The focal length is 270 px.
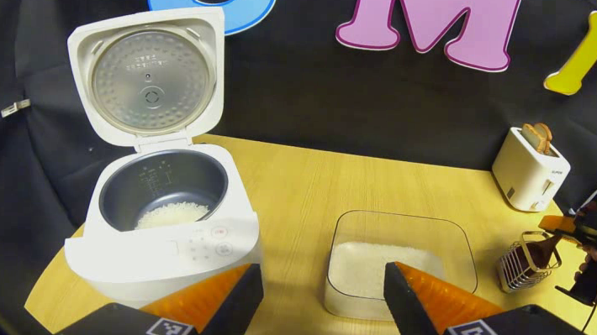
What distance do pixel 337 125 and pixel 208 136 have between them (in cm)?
36.0

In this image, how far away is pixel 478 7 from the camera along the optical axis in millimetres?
312

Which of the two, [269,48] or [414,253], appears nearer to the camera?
[414,253]

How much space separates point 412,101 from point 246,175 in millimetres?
418

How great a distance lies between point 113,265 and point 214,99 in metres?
0.322

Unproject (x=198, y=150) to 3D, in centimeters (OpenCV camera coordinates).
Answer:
(-17.3, -3.1, 43.9)

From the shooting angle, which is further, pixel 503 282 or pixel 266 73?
pixel 266 73

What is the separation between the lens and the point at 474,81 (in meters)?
0.439

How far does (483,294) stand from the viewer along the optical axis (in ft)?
1.120

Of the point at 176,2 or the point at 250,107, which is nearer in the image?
the point at 176,2

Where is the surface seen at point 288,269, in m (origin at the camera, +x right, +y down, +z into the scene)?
(-0.019, 0.193, 0.418)

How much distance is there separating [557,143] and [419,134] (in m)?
0.422

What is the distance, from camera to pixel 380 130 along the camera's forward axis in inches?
23.76

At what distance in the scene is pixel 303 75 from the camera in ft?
1.698

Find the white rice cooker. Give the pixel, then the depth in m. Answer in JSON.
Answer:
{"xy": [159, 243], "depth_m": 0.232}

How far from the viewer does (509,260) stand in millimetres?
346

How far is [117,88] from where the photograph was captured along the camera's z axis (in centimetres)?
33.5

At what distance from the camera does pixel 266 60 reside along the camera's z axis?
49.8 centimetres

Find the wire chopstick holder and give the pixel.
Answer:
[519,264]
